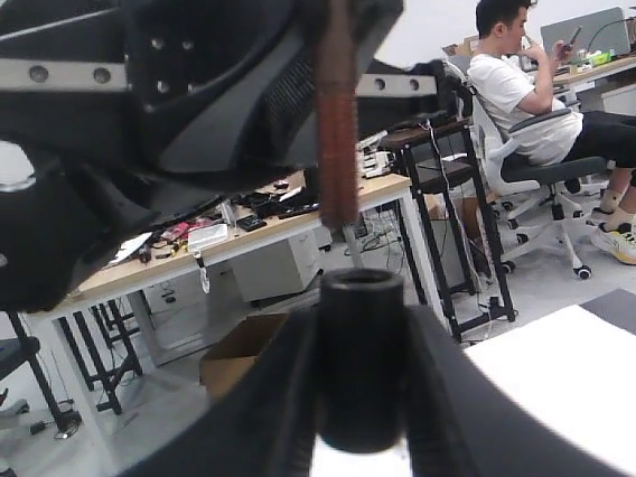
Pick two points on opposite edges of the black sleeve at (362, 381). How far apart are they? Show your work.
Physical size ≈ 3.5 cm
Edges: (362, 268), (362, 452)
Size in the image = 452 - 268 = 184 px
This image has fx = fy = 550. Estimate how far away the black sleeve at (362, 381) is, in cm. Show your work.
Depth = focal length · physical size / size in the image = 550 · 3.5 / 184 = 10.5 cm
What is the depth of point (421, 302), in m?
2.237
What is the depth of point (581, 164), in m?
2.294
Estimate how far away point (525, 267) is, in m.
2.600
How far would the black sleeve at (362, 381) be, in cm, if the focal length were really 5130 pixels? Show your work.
Depth = focal length · physical size / size in the image = 5130 · 3.5 / 184 = 97.6 cm
